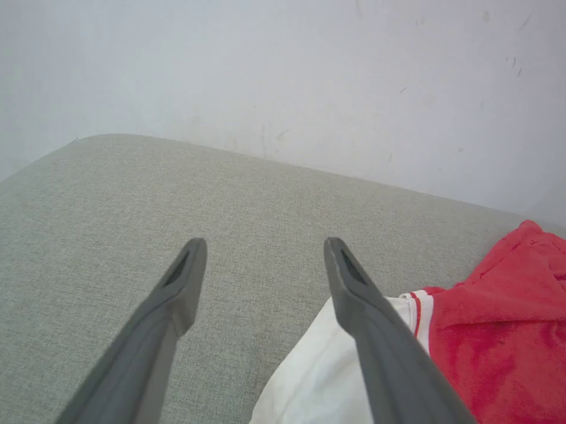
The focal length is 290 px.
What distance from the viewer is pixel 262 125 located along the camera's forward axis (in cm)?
59.8

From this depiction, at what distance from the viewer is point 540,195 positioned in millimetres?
619

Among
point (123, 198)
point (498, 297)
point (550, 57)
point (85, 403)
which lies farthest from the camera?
point (550, 57)

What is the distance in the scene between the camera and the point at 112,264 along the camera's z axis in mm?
236

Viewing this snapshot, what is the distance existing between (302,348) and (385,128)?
1.607ft

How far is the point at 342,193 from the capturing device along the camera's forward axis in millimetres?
397

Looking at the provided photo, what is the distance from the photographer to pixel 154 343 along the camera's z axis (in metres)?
0.064

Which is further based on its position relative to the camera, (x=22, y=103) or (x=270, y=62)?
(x=22, y=103)

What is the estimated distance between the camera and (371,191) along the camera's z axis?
420 millimetres

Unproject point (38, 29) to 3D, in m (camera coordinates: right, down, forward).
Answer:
(-0.476, -0.356, 0.524)

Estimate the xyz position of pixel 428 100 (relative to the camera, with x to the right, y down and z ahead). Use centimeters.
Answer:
(26.8, -20.5, 53.6)

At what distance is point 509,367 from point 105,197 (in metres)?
0.387

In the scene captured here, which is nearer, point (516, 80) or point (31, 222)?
point (31, 222)

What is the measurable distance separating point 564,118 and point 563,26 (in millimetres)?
166

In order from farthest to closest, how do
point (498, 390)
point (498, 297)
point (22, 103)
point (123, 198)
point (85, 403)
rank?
point (22, 103) > point (123, 198) > point (498, 297) > point (498, 390) > point (85, 403)

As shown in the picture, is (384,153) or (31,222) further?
(384,153)

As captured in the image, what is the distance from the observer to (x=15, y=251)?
0.772ft

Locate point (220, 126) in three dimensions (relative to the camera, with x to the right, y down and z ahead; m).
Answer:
(-0.131, -0.179, 0.609)

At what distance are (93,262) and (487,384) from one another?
0.304 metres

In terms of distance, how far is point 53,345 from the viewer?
18.2cm

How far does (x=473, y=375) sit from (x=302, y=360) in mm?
118

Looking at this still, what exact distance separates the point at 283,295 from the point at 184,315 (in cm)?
16.1

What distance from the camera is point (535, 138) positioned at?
1.809 ft
